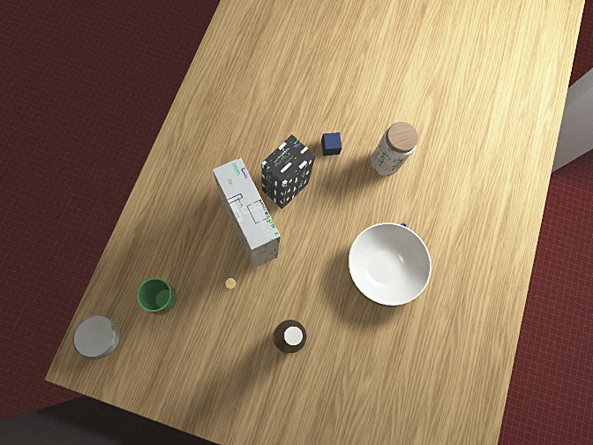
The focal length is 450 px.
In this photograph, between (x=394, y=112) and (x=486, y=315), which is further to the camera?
(x=394, y=112)

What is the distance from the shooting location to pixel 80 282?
69.69 inches

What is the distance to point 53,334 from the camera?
1.71 m

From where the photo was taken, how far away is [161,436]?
42.54 inches

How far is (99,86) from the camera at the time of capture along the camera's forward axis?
199.4 cm

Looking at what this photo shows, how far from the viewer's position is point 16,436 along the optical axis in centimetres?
77.0

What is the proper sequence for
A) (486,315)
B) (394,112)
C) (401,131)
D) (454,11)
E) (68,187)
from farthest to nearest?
1. (68,187)
2. (454,11)
3. (394,112)
4. (486,315)
5. (401,131)

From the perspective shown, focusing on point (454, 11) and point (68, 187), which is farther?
point (68, 187)

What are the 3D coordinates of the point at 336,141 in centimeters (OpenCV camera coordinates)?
(9.3, -18.7, 104.0)

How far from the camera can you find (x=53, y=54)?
201.9cm

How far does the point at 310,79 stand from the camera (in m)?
1.12

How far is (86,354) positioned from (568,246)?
1915 millimetres

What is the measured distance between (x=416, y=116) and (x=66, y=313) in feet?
4.86

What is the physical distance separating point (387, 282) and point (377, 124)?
38.5 centimetres

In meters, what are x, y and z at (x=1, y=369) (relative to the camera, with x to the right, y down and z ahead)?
(-1.111, 0.554, 1.669)

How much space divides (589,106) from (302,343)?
1.34 metres

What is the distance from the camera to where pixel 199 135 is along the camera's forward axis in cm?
106.5
